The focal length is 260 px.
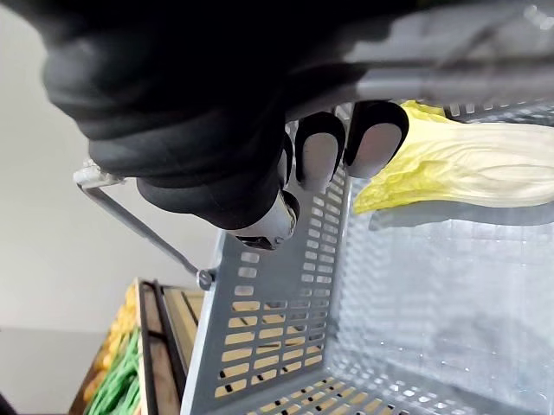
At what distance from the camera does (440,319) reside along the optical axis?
25.3cm

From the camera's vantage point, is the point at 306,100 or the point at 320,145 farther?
the point at 320,145

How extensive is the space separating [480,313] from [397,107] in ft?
0.79

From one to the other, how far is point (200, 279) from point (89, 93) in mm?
170

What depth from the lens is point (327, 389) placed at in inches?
10.71

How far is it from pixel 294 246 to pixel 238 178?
0.22 metres

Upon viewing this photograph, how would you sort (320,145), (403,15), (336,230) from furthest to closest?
1. (336,230)
2. (320,145)
3. (403,15)

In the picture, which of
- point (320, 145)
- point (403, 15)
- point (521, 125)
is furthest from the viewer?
point (521, 125)

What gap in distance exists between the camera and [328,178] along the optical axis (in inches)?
4.54

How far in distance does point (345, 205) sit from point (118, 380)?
65.4cm

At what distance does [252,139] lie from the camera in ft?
0.20

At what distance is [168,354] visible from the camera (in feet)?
1.95

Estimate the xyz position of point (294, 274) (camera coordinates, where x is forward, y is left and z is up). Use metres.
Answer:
(0.286, -0.027, -0.063)

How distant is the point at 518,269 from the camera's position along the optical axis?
22.1cm

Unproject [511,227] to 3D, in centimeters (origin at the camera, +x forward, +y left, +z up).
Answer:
(22.8, -21.3, -0.9)

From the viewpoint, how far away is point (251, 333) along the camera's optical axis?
0.24m

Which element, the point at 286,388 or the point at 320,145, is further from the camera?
the point at 286,388

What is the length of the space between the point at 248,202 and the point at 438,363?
0.28m

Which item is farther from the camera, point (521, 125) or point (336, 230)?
point (336, 230)

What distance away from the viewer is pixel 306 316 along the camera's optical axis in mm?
302

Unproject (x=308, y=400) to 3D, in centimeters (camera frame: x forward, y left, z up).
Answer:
(25.4, -3.8, -17.9)

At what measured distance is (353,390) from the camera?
0.884ft

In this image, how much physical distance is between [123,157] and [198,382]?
8.34 inches
